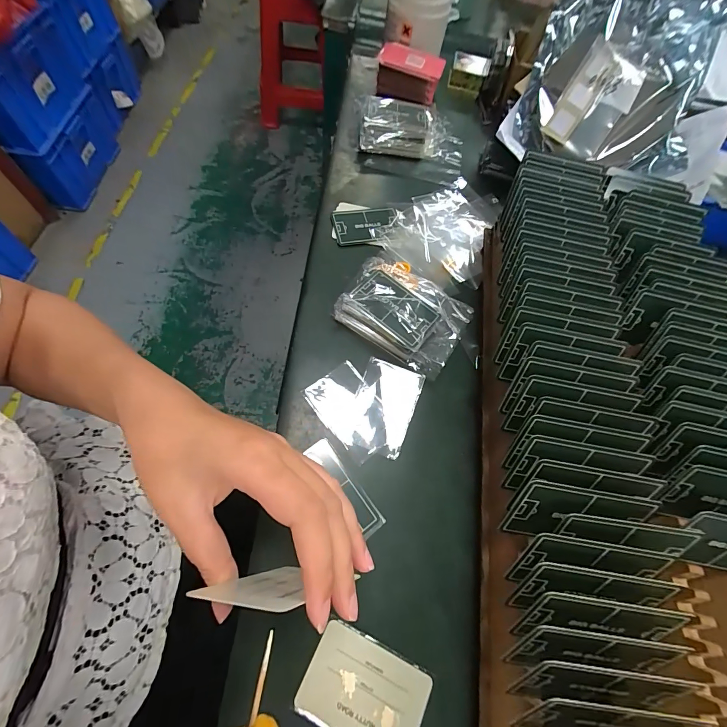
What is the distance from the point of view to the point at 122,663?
0.29 metres

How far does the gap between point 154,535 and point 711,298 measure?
55.0 centimetres

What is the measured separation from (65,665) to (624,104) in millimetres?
812

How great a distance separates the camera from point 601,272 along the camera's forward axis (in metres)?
0.28

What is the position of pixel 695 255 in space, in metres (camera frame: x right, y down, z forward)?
(0.298, -0.097, 0.306)

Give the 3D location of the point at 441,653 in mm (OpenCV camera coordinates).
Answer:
(57, 213, 250)

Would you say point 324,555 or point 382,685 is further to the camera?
point 382,685

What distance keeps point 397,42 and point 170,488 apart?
0.68 m

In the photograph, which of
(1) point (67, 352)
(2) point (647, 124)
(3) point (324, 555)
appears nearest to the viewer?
(3) point (324, 555)

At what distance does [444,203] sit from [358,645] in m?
0.46

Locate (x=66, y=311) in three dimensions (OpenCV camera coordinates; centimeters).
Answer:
(-23.8, -4.2, 27.3)

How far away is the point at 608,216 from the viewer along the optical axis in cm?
31.4

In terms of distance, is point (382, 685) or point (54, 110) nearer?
point (382, 685)

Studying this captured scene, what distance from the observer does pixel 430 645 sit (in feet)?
0.82

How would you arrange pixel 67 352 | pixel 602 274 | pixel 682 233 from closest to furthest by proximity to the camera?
pixel 67 352 < pixel 602 274 < pixel 682 233

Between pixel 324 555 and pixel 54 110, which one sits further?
pixel 54 110

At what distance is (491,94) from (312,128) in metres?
1.43

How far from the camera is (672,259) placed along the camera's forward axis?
0.981 feet

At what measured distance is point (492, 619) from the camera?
24.6 centimetres

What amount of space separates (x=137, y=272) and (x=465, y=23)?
1200 mm

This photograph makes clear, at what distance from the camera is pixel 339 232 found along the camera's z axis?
41.0cm

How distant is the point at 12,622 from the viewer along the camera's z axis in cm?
18.7

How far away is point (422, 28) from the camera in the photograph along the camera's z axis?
50.4cm
